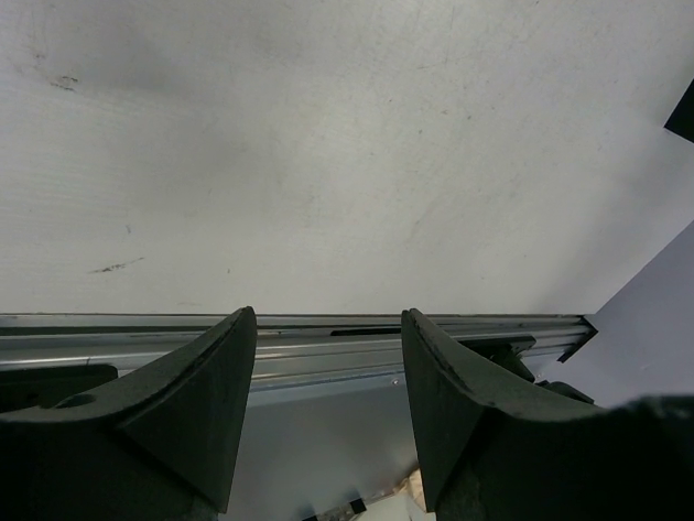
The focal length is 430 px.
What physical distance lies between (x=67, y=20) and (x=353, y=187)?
175 millimetres

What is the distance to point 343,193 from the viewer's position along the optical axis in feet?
0.96

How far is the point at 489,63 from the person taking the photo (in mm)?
275

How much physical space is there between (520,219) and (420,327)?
34.2cm

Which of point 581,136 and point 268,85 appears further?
point 581,136

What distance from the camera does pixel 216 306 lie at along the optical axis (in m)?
0.31

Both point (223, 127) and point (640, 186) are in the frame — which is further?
point (640, 186)

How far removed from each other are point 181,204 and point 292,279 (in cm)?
11.0

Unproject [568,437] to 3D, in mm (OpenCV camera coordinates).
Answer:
(23, 18, 44)

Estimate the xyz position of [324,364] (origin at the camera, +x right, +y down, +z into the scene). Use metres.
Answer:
(-0.023, 0.106, 0.442)

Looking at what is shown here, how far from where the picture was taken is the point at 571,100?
33.6 centimetres

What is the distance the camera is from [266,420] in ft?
1.52

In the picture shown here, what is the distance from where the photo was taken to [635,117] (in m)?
0.39

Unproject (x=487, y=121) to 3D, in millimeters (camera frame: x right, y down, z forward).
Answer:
(100, -99, 309)

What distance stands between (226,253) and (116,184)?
0.08 m

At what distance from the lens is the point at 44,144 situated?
0.19 m

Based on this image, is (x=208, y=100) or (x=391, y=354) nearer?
(x=208, y=100)

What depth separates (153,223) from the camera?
0.24 m

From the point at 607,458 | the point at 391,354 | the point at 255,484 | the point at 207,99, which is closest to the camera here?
the point at 607,458

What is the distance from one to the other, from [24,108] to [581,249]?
561 mm

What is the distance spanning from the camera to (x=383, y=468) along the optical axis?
2.685ft

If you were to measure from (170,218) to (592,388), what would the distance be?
840 mm

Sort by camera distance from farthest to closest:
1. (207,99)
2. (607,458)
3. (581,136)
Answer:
(581,136) > (207,99) > (607,458)
